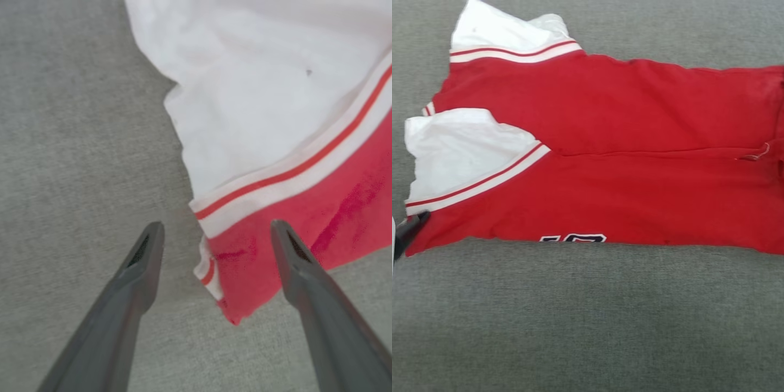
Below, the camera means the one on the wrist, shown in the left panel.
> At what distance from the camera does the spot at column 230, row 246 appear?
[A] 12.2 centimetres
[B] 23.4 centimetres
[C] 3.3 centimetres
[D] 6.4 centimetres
[A]
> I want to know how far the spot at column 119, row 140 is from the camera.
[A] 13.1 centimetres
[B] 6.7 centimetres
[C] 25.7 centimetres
[A]
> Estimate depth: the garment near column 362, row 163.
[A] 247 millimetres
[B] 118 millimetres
[B]
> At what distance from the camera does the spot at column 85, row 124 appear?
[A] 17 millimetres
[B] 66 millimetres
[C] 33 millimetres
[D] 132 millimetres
[D]
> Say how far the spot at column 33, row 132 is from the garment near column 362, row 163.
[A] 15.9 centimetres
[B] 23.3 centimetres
[A]
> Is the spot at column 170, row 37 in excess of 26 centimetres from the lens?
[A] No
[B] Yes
[A]
